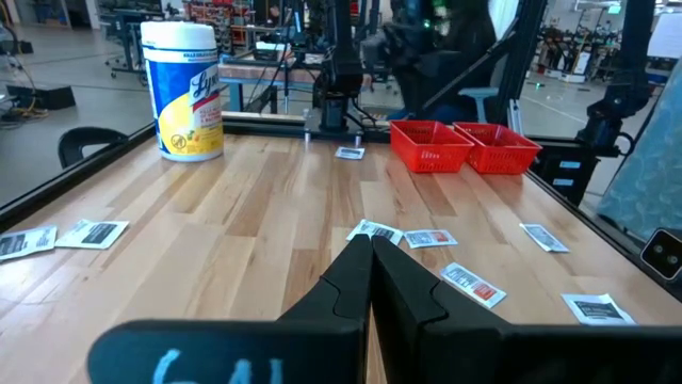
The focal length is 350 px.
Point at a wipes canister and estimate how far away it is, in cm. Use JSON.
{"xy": [178, 43], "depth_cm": 50.1}
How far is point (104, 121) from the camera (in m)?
3.130
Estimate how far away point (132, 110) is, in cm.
346.4
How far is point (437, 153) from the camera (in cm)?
59.3
